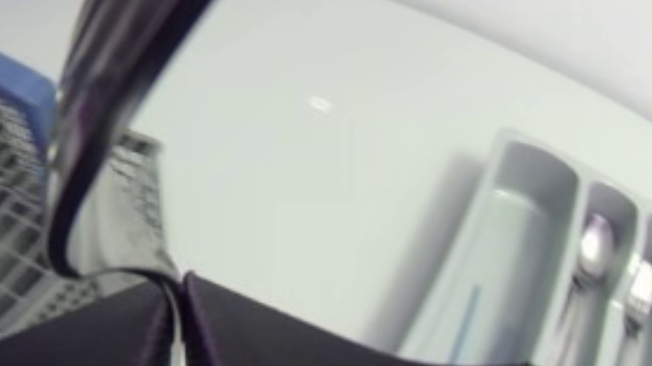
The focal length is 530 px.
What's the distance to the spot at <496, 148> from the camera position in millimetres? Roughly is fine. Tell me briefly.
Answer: About 432mm from the camera.
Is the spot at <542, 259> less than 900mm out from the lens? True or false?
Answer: True.
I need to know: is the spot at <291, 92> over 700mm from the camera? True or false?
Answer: False.
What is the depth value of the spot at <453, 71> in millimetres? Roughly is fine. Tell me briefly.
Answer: Roughly 605mm from the viewpoint.
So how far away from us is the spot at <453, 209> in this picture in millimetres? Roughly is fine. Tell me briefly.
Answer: About 460mm.
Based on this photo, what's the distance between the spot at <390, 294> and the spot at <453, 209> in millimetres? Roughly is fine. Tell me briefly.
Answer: Close to 109mm.
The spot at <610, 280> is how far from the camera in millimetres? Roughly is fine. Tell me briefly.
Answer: 402mm or so.
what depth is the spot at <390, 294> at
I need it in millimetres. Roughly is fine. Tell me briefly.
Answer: 393mm.
